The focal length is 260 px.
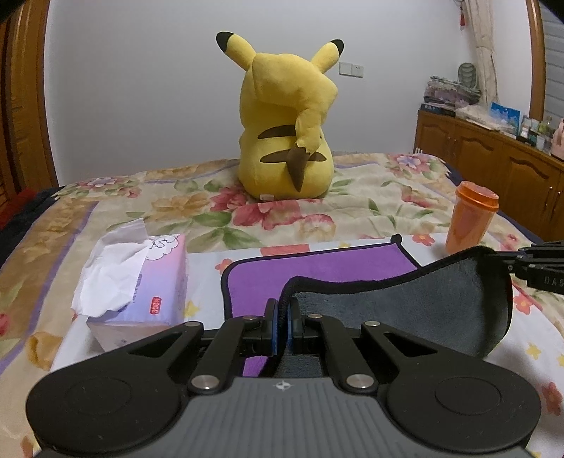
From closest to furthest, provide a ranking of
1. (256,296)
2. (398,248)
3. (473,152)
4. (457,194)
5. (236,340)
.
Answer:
(236,340)
(256,296)
(457,194)
(398,248)
(473,152)

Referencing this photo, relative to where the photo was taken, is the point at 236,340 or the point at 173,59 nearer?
the point at 236,340

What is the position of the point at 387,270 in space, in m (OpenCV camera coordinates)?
(0.152, 0.039, 0.367)

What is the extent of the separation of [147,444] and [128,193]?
735 millimetres

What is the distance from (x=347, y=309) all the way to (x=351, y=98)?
1.694 meters

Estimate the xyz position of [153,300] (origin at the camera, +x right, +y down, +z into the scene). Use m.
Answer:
(-0.124, 0.054, 0.223)

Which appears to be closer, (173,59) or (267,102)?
(267,102)

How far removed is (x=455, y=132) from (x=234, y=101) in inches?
54.80

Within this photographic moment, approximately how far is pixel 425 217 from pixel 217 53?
4.513ft

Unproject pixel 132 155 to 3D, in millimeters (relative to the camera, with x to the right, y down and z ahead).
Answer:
(-932, -537, 1346)

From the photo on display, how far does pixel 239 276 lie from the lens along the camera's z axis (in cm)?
34.6

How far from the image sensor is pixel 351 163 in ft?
2.842

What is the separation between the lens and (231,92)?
4.297 ft

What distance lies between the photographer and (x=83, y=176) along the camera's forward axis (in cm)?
129.9

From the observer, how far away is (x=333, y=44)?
0.578m

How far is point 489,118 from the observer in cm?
108.0

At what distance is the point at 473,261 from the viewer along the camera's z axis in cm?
21.7

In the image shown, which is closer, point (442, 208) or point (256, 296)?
point (256, 296)

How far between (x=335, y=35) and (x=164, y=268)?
5.547 feet

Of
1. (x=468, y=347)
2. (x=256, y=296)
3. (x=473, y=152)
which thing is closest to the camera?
(x=468, y=347)

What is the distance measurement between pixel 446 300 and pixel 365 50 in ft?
5.738

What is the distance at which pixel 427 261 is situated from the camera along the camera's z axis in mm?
395

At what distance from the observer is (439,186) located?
79.3cm
